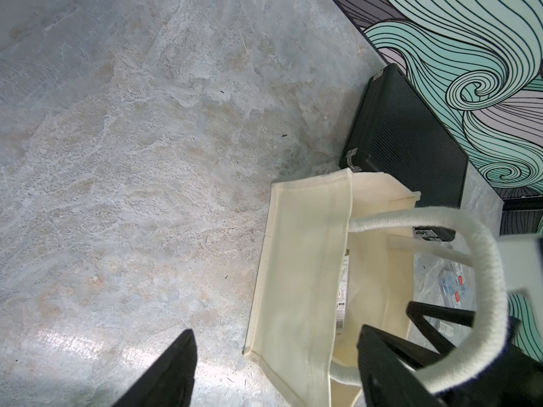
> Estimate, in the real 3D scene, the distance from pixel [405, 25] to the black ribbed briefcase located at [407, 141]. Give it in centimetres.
24.6 centimetres
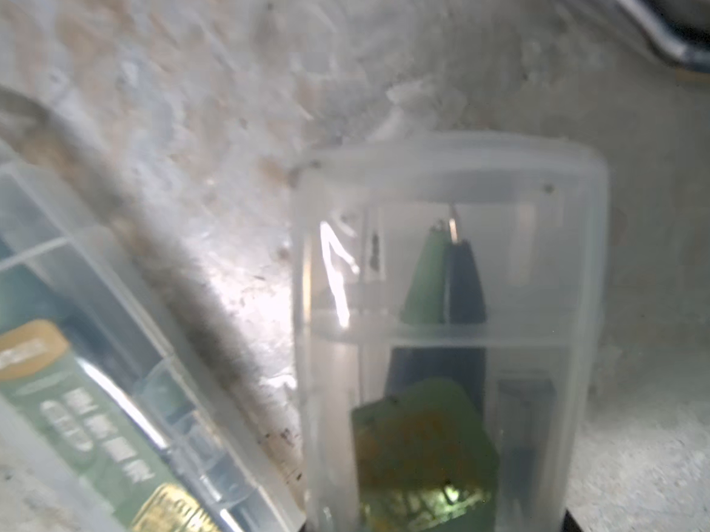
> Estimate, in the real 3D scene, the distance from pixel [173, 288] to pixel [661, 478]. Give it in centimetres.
13.8 centimetres
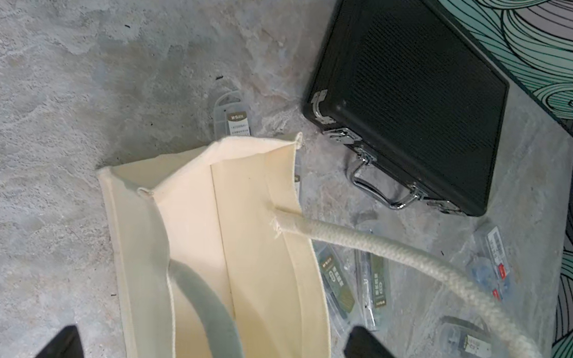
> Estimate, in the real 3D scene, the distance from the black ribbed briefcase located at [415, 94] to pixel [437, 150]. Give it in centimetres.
7.6 centimetres
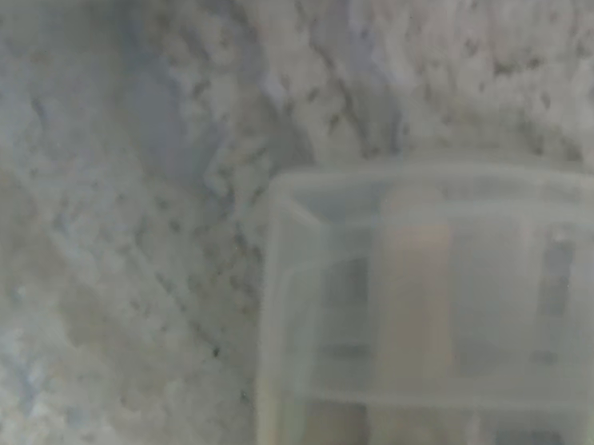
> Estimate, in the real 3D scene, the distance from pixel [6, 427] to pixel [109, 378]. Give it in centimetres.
2.4 centimetres
